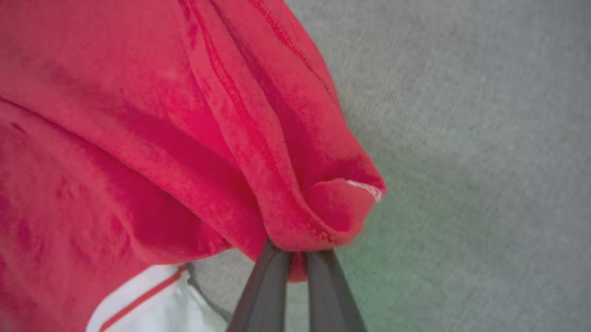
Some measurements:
Prompt: From this vantage point, how far off is the surface at 202,244 (centimetres)?
Response: 12.5 centimetres.

Prompt: From this vantage point, how far off is the surface at 352,88 (centimetres)?
Response: 12.9 centimetres.

Prompt: From this vantage point, how far off is the surface at 466,317 (centimetres)?
Response: 12.0 centimetres.

Prompt: From this vantage point, how far off is the surface at 474,294 (centimetres)?
Response: 12.0 centimetres.

